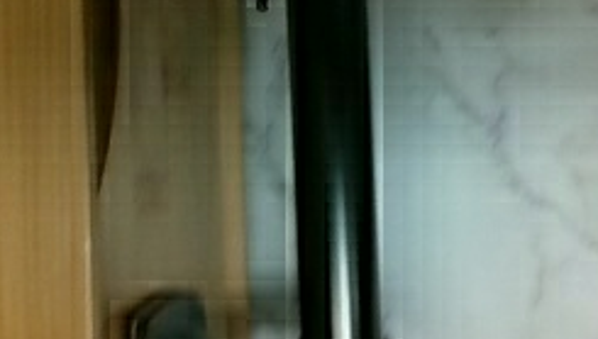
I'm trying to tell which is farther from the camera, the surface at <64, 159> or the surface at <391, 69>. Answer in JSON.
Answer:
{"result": "surface at <391, 69>"}
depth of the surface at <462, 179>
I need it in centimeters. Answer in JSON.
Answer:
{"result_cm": 27.1}
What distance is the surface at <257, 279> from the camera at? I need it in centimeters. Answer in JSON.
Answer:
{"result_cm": 28.4}
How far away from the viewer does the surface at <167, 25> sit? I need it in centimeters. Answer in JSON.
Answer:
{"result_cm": 21.7}
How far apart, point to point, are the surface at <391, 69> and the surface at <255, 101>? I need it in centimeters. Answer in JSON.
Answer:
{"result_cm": 5.3}
